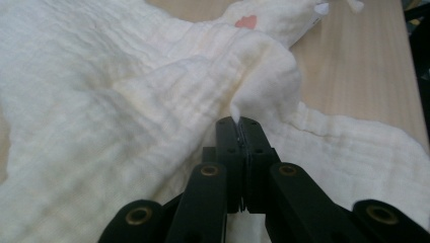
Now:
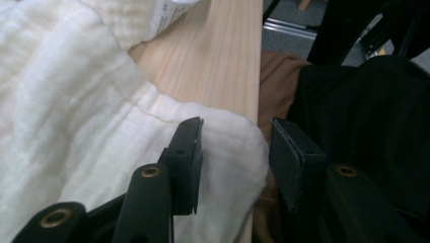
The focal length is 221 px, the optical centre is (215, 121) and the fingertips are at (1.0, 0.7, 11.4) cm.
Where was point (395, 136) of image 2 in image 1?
out of view
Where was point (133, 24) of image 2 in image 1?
[289, 40]
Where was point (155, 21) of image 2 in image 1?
[301, 34]
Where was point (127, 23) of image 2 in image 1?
[286, 40]
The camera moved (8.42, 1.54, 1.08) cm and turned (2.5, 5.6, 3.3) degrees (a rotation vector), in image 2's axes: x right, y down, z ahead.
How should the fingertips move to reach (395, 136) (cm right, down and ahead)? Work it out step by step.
In image 1: out of view, so can't triangulate
Estimated depth ≈ 16.3 cm
Right of the camera = (x - centre x) × depth / focal length = (395 - 215) × 16.3 / 221 = 13.3 cm
Down from the camera = (y - centre y) × depth / focal length = (136 - 121) × 16.3 / 221 = 1.1 cm
From the fingertips = (right, down, depth) - fingertips = (13.3, 1.1, 16.3) - (1.0, 0.7, 11.4) = (12.3, 0.4, 4.9) cm
Between the fingers? no
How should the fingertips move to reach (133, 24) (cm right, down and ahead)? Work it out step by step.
In image 1: (289, 40)
Lens distortion: small
Corrected for the turn = (289, 40) rotated by (-2.5, -5.6, -3.3) degrees = (261, 49)
Shift in x = 261 - 133 = 128 px
Pixels from centre = 261 - 215 = 46 px
Depth = (focal length × move right - pixels from centre × move ahead) / shift = (221 × 8.42 - 46 × 1.08) / 128 = (1860.82 - 49.68) / 128 = 1811.14 / 128 = 14.1 cm
Right of the camera = (x - centre x) × depth / focal length = (133 - 215) × 14.1 / 221 = -5.2 cm
Down from the camera = (y - centre y) × depth / focal length = (24 - 121) × 14.1 / 221 = -6.2 cm
From the fingertips = (right, down, depth) - fingertips = (-5.2, -6.2, 14.1) - (1.0, 0.7, 11.4) = (-6.2, -6.9, 2.7) cm
Between the fingers? no
